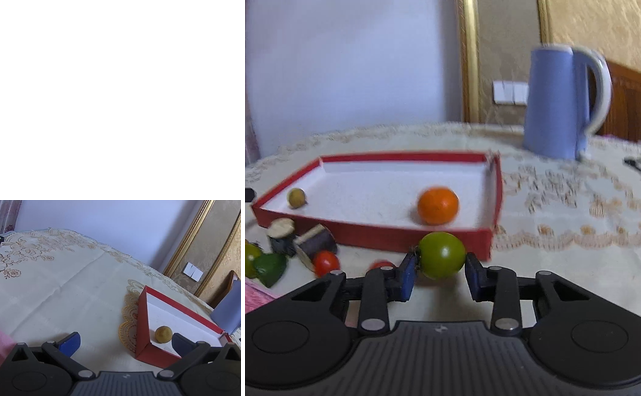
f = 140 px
- What's the z-distance of the red tray near (143,324) from the camera? Answer in a sentence.
- It's roughly 205 mm from the lens.
- the cream tablecloth near (56,286) vs pixel (185,298), which is further away
Answer in a sentence.
- That would be pixel (185,298).
- Depth estimate for pixel (187,306), please. Tell me briefly.
- Maybe 467 mm.
- Check which of pixel (230,311) and pixel (126,387) is farther from the camera. Answer in a sentence.
- It's pixel (230,311).
